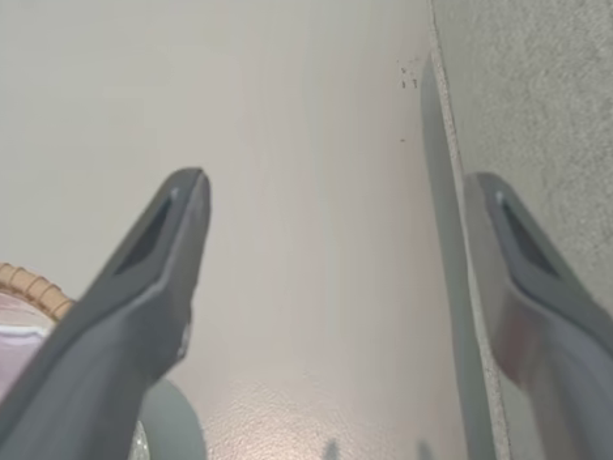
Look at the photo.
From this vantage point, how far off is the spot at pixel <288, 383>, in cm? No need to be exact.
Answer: 37 cm
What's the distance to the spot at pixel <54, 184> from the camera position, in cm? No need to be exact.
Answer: 42 cm
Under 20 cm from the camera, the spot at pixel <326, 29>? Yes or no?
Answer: no
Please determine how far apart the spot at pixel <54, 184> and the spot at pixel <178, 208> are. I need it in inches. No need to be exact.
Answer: 14 in
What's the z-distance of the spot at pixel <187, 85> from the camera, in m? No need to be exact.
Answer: 0.45 m
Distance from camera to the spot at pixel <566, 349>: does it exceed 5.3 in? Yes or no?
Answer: no
